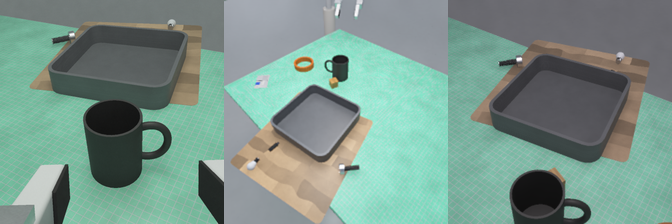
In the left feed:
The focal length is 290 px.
**From the tips of the fingers, how far forward along the approach axis is the mug at <121, 149> in m? Round it. Number only.**
0.18

